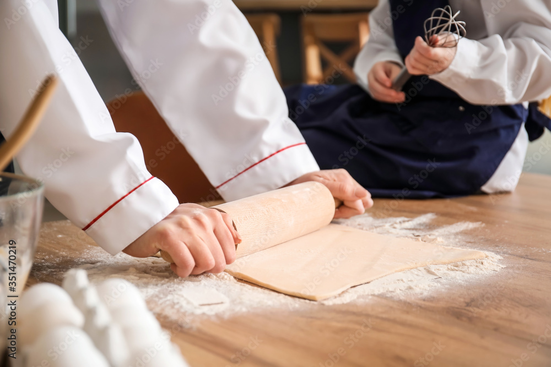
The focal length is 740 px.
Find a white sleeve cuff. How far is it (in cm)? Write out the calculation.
Location: (266, 168)
Edges: (220, 193), (312, 155)
Size in pixels = sqrt((312 - 220)**2 + (193 - 155)**2) = 100 px
Real size ~ 13.9 cm
Distance = focal length * real size / size in pixels = 740 * 13.9 / 100 = 102.9 cm
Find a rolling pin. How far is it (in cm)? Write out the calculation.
Location: (278, 216)
Edges: (161, 252), (341, 203)
Size in pixels = sqrt((341 - 161)**2 + (252 - 203)**2) = 187 px
Real size ~ 23.1 cm
Distance = focal length * real size / size in pixels = 740 * 23.1 / 187 = 91.4 cm
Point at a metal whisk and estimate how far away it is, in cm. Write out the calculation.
Location: (439, 32)
Edges: (393, 88), (459, 10)
Size in pixels = sqrt((459 - 393)**2 + (88 - 10)**2) = 102 px
Real size ~ 16.8 cm
Distance = focal length * real size / size in pixels = 740 * 16.8 / 102 = 121.9 cm
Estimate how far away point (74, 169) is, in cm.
81.1
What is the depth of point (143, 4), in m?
1.010
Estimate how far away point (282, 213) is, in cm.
91.5
